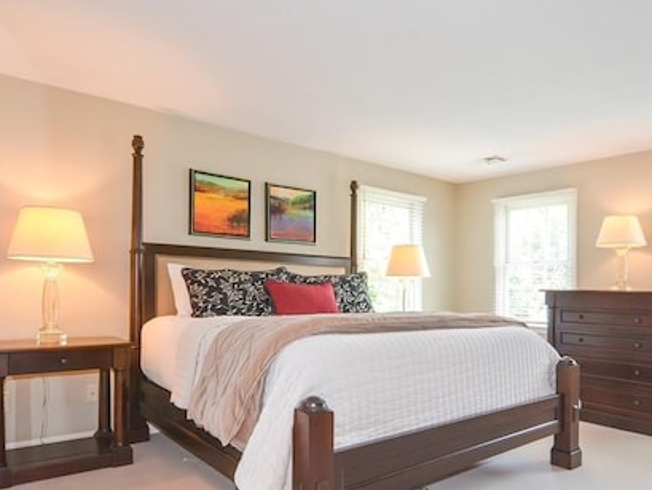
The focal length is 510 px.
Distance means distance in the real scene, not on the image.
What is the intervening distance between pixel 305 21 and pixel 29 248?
6.60 ft

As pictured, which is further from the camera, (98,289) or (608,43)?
(98,289)

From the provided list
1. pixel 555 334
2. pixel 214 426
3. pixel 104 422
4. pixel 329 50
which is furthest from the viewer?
pixel 555 334

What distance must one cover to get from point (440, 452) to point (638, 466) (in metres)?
1.58

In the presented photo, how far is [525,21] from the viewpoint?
2.46 meters

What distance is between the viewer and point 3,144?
11.5ft

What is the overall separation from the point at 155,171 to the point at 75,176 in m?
0.53

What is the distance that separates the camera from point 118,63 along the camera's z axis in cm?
321

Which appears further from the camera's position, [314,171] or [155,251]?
[314,171]

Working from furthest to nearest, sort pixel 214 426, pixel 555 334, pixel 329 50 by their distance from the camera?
pixel 555 334 > pixel 329 50 > pixel 214 426

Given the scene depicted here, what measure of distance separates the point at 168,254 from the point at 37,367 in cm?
124

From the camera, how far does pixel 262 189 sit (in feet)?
14.9

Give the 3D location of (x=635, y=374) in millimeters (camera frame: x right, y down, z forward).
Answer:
(2399, 999, 3681)

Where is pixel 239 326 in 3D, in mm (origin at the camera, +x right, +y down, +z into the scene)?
(-427, 418, 2657)

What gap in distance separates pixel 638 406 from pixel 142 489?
347 cm

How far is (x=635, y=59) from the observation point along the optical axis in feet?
9.00

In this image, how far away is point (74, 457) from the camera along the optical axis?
3099mm

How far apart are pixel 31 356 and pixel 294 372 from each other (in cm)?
176

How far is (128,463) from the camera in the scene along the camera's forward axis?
3.18 meters

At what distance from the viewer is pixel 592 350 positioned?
3975 millimetres

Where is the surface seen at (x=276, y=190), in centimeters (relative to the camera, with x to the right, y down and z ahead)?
(-41, -46, 460)

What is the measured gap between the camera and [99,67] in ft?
10.8
